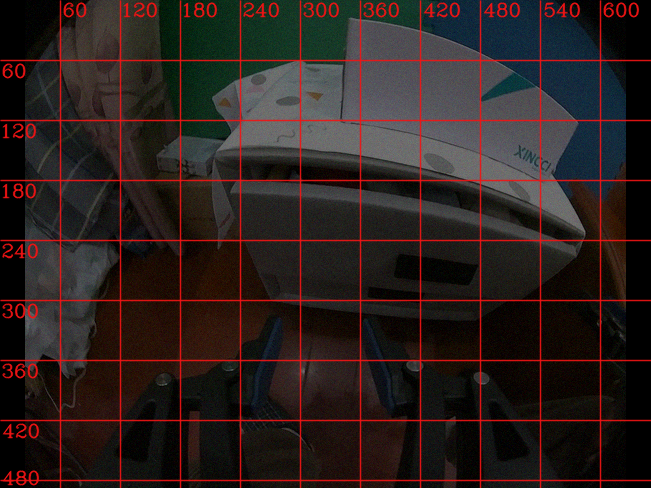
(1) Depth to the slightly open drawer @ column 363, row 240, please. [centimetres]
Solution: 22.4 centimetres.
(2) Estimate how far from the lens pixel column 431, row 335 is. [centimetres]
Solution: 53.9 centimetres.
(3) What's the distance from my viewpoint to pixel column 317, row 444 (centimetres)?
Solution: 38.7 centimetres.
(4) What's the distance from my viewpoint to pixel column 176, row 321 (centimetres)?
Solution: 54.2 centimetres.
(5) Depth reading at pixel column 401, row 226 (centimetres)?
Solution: 19.8 centimetres.
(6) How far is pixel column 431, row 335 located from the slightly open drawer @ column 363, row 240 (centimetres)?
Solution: 46.0 centimetres.
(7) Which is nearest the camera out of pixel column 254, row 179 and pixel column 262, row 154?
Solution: Pixel column 262, row 154.
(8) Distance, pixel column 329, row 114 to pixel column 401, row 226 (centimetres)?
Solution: 14.6 centimetres.
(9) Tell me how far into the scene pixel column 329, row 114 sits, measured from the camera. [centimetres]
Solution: 21.9 centimetres.
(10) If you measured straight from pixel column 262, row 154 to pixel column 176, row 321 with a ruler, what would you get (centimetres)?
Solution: 57.7 centimetres.
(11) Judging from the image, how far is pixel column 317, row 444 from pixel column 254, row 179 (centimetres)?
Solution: 52.6 centimetres.
